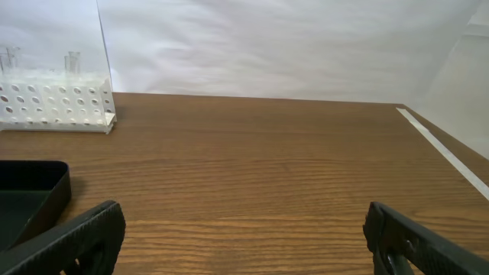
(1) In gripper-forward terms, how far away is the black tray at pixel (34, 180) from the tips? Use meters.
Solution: ~0.173 m
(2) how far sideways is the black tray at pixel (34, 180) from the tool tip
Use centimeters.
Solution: 26.6 cm to the left
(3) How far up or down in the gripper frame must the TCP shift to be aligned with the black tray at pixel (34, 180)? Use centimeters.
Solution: 11.9 cm down
